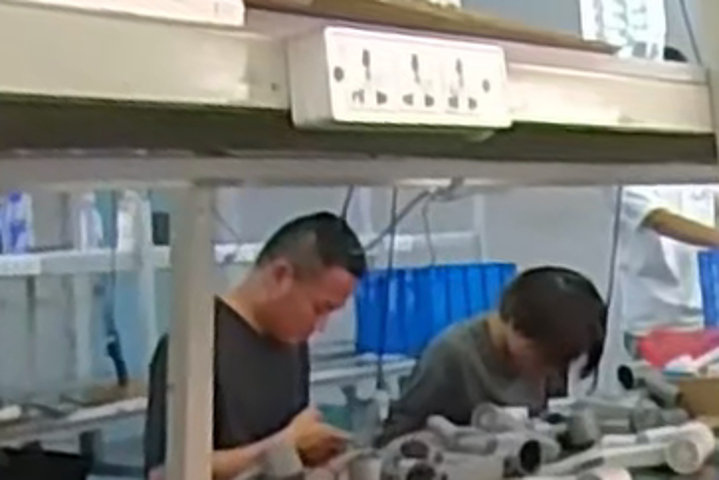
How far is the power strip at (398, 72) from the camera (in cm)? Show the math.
Opposite edges: (287, 76), (507, 79)
Actual size ~ 12.5 cm
Apparent size = sqrt((507 - 287)**2 + (79 - 76)**2) = 220 px
Focal length ~ 1320 px
Distance = focal length * actual size / apparent size = 1320 * 12.5 / 220 = 75.0 cm
